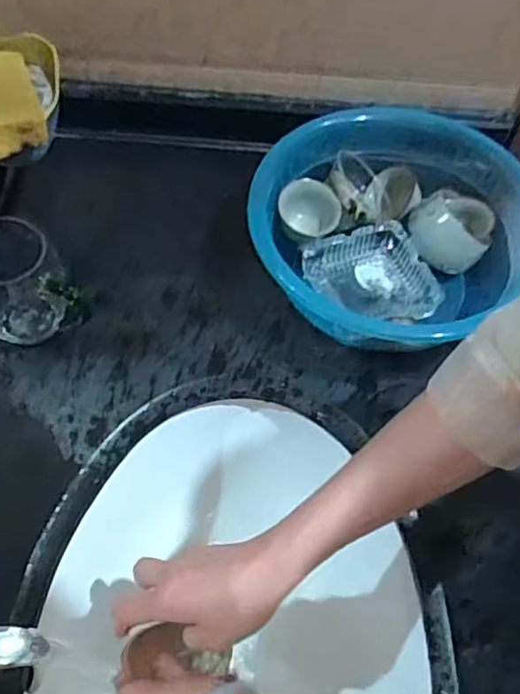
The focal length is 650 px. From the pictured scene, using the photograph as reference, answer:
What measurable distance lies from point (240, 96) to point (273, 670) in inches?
23.00

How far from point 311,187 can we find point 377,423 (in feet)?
0.76

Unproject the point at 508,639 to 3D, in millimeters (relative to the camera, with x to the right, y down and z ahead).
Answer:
(190, 226, 483)

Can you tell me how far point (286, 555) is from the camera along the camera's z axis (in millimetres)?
410

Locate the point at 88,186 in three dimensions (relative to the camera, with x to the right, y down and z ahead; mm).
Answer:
(-180, -161, 691)

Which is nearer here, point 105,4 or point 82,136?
point 105,4

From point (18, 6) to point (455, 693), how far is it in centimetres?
70.7

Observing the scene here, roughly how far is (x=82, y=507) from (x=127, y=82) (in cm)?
44.4

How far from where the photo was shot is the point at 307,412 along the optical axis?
593mm

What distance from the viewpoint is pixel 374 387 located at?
0.60 meters

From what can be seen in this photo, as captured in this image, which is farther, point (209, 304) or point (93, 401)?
point (209, 304)

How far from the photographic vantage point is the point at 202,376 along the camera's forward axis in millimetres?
592

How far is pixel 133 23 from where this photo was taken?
66.3cm

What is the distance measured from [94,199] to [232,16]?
217 mm

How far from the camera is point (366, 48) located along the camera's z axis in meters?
0.72

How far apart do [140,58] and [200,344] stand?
30.5 centimetres

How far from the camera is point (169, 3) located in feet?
2.12

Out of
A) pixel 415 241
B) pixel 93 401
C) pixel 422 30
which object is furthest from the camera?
pixel 422 30

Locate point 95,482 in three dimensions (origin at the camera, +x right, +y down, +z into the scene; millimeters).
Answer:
(-139, 115, 528)

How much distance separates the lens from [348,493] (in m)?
0.42

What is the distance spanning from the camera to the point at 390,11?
68.7cm

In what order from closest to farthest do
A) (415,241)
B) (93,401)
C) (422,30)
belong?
(93,401) < (415,241) < (422,30)

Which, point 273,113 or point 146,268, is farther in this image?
point 273,113
